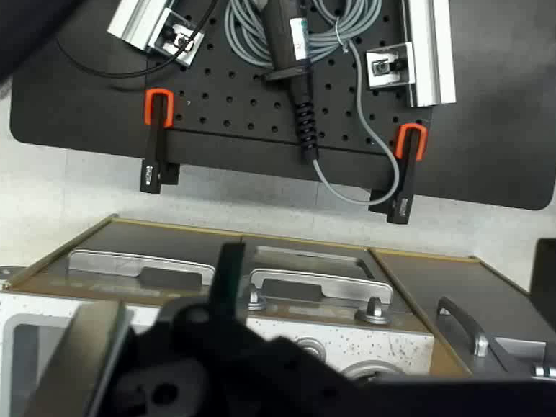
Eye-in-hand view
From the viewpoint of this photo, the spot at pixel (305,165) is 72.3 cm away.
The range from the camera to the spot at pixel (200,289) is 85.5 cm.
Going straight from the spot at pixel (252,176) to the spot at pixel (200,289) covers 49.4 cm.
